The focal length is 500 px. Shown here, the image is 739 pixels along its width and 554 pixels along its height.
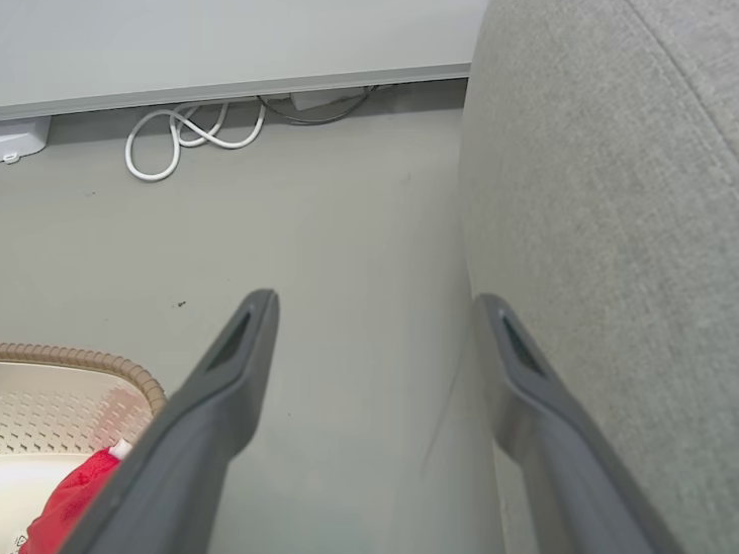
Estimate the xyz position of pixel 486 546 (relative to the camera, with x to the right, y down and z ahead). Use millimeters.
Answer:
(88, 204, 365)

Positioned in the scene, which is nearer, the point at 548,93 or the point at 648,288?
the point at 648,288

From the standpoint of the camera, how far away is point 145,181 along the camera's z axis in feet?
2.159

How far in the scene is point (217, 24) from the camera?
1.919 feet

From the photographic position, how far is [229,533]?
38.6cm

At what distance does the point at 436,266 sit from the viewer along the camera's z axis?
1.753ft

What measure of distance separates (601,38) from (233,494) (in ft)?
1.317

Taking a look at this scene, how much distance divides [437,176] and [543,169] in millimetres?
429

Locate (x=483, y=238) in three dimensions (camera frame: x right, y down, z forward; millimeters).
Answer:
(69, -24, 300)

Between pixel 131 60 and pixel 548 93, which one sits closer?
pixel 548 93

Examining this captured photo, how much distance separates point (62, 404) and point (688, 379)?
0.390 m

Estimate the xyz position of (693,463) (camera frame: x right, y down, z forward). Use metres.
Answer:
(0.074, 0.043, 0.109)

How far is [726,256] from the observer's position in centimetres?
11.7

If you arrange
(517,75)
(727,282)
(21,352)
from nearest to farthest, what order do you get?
(727,282) → (517,75) → (21,352)

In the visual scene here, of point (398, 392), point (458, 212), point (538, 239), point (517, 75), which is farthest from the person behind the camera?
point (458, 212)

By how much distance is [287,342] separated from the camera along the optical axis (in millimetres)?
490

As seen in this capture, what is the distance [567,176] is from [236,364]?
148 mm

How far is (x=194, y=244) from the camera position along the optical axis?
0.581m

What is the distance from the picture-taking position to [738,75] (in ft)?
0.448

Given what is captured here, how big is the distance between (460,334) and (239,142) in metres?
0.424

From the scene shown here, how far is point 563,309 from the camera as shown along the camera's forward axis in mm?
173

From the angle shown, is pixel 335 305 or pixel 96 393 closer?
pixel 96 393

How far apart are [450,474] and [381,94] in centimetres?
55.7
